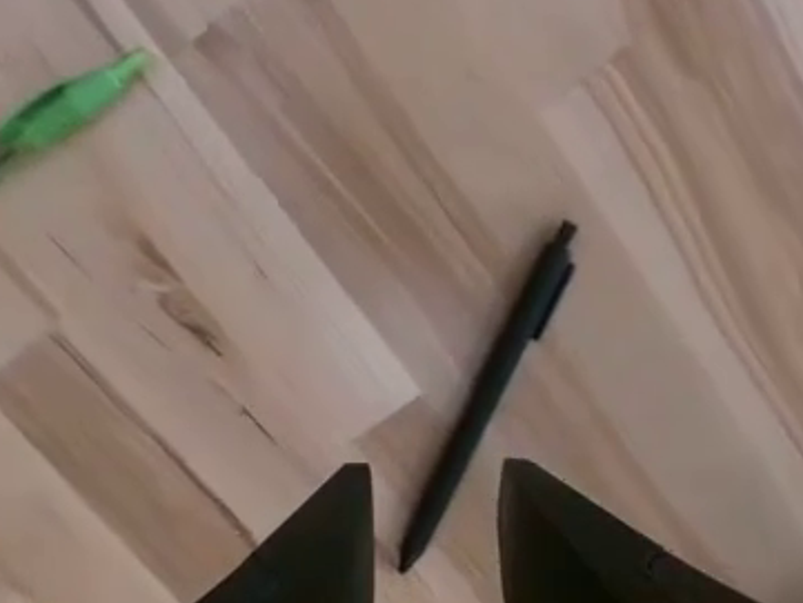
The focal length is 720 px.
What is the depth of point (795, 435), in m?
0.263
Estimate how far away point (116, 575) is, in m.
0.286
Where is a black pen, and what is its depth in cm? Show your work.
Location: (488, 399)
Endpoints: (398, 567), (575, 226)
Apparent size = sqrt((575 - 398)^2 + (567 - 226)^2) = 384 px
Actual size ≈ 14.2 cm
Distance from the camera = focal length * actual size / apparent size = 720 * 14.2 / 384 = 26.6 cm
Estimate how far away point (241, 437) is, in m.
0.270
